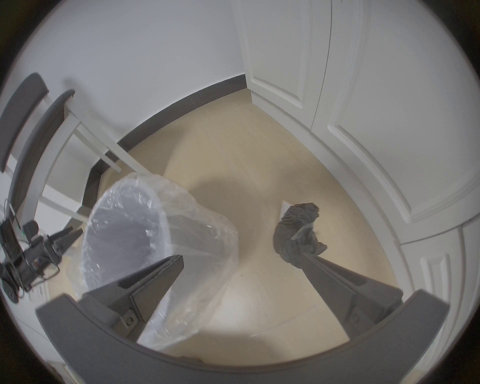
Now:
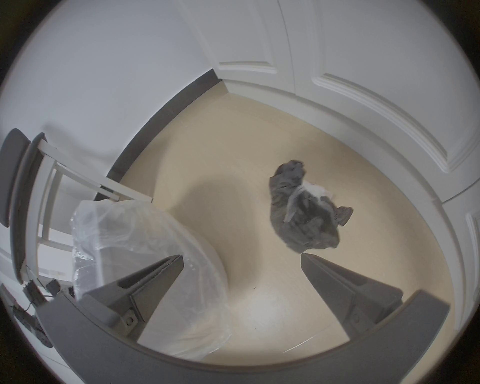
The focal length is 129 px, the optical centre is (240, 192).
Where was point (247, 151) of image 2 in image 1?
[258, 163]
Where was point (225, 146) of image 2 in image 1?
[239, 153]
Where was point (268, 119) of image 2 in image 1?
[281, 140]
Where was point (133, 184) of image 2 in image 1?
[142, 161]
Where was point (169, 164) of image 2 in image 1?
[183, 153]
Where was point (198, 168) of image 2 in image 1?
[212, 166]
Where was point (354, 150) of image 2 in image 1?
[342, 186]
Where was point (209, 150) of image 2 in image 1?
[224, 153]
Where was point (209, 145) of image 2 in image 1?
[225, 148]
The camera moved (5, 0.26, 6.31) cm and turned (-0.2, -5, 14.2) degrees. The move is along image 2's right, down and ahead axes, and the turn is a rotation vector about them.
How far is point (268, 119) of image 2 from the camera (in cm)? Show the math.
In image 1: (281, 140)
Lens distortion: too large to triangulate
Estimated depth ≈ 37.0 cm
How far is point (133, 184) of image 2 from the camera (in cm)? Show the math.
In image 1: (142, 161)
Lens distortion: too large to triangulate
Estimated depth ≈ 53.3 cm
